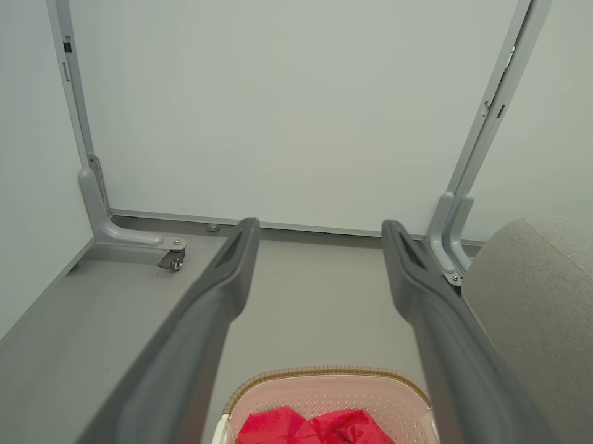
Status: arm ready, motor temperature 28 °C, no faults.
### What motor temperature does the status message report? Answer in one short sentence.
The reported motor temperature is 28 °C.

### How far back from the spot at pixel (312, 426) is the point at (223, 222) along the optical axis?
The point at (223, 222) is 409 millimetres farther back.

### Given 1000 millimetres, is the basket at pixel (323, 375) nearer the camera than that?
Yep.

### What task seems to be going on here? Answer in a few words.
Possibly picking up red fabric.

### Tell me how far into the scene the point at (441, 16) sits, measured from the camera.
I'd say 616 millimetres.

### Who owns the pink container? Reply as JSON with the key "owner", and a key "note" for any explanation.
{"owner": null, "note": "The photo can't show who owns it."}

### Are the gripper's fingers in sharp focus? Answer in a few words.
No, they look blurry.

